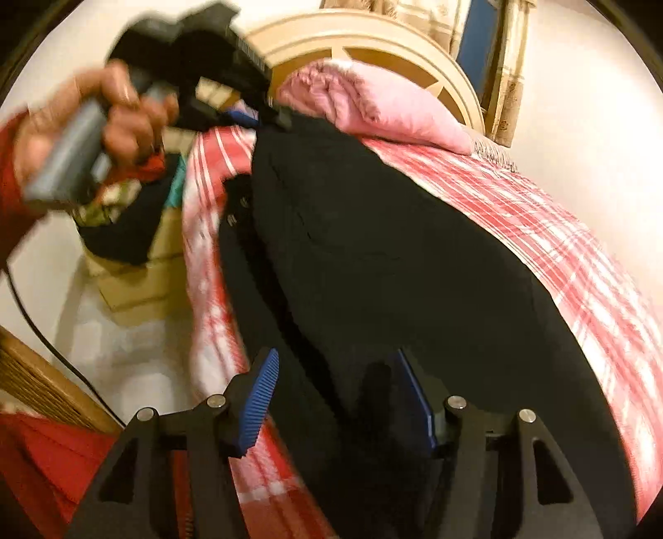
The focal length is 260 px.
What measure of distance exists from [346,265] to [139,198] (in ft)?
2.087

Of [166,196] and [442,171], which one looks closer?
[442,171]

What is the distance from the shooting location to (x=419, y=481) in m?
0.080

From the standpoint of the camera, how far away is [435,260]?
16.6cm

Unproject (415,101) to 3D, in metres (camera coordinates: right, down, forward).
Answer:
(0.218, -0.483, 0.522)

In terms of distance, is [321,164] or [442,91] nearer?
[321,164]

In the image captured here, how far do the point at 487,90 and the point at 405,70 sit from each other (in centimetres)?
88.4

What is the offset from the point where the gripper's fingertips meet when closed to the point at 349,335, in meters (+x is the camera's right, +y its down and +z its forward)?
(0.008, -0.010, 0.002)

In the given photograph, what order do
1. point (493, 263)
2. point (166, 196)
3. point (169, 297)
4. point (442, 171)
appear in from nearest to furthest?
1. point (493, 263)
2. point (442, 171)
3. point (166, 196)
4. point (169, 297)

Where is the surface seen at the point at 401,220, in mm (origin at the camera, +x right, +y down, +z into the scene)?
(52, -49, 187)

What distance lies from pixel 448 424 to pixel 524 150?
2.038 m

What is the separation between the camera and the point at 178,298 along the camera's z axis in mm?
723

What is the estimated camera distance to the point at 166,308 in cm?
72.3

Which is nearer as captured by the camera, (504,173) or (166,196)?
(166,196)

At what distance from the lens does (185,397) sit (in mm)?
608

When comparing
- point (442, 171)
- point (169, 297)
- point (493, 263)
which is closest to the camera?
point (493, 263)

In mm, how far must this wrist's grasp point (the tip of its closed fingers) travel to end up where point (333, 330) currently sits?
13

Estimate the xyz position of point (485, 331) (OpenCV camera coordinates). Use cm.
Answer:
(9.2, 2.8, 13.3)

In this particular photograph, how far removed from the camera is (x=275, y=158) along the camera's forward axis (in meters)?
0.199

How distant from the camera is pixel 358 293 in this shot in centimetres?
14.8

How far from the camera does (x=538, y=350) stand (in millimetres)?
122

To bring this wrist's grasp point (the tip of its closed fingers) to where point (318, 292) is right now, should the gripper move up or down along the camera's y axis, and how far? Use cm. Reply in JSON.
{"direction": "up", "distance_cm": 3.2}

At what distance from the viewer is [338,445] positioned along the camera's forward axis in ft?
0.327

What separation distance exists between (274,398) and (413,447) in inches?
2.81

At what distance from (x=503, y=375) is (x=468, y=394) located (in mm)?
28

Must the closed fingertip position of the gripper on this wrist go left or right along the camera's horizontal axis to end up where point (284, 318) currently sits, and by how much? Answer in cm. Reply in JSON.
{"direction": "left", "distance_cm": 3.0}

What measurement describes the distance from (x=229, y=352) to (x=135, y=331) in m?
0.845
